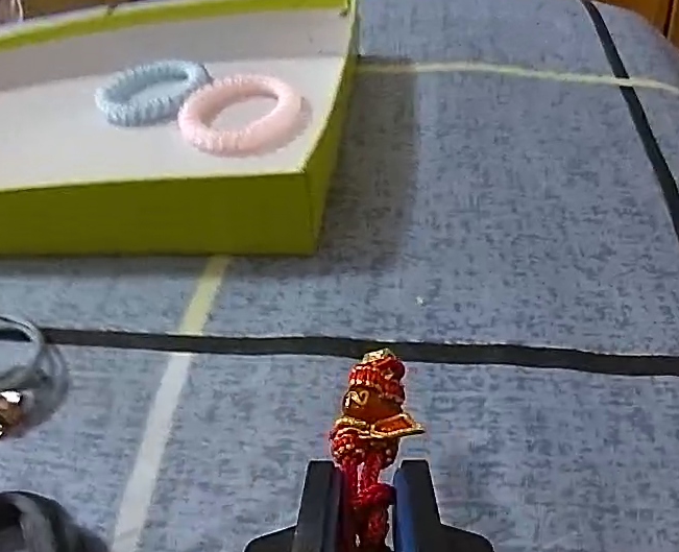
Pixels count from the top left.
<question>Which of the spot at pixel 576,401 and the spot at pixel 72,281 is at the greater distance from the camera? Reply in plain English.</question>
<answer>That would be the spot at pixel 72,281.</answer>
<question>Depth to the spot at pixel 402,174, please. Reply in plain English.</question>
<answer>Around 22.9 centimeters.</answer>
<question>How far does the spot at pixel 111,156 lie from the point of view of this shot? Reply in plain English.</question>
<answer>25.5 centimeters.</answer>
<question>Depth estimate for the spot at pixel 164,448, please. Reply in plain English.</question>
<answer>I'd say 15.6 centimeters.</answer>
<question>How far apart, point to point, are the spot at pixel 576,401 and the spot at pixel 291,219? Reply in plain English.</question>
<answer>My estimate is 9.7 centimeters.</answer>
